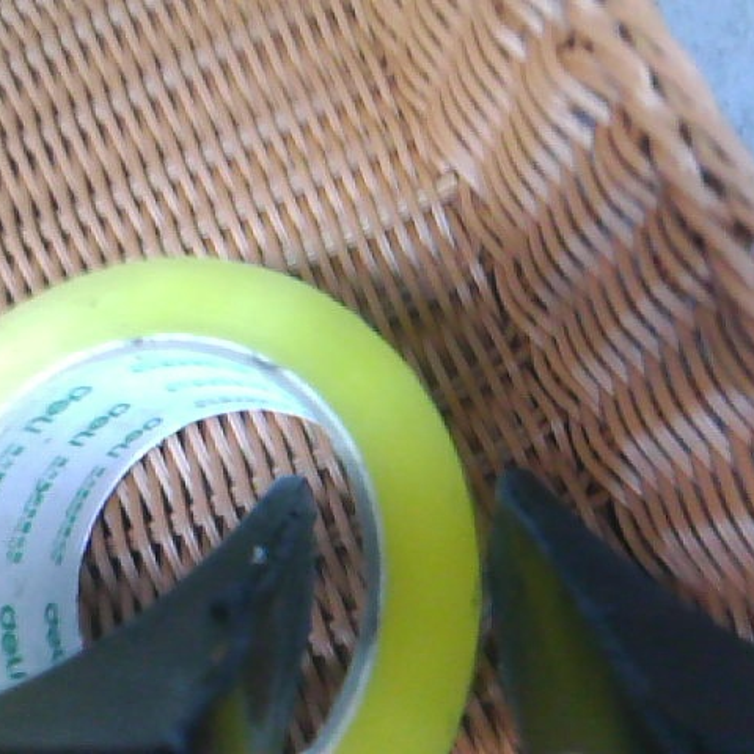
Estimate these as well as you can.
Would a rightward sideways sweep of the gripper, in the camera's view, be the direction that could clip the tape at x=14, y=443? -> no
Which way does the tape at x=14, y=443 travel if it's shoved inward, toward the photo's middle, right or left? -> right
